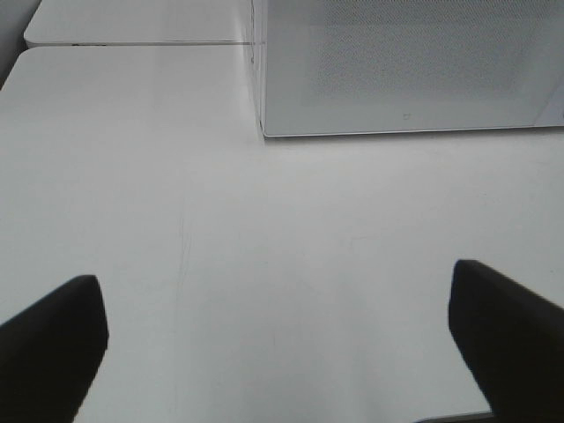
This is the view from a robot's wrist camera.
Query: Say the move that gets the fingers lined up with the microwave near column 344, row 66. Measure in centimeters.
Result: right by 7.3 centimeters, up by 3.3 centimeters
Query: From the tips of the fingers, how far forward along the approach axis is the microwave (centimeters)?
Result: approx. 38.0 centimeters
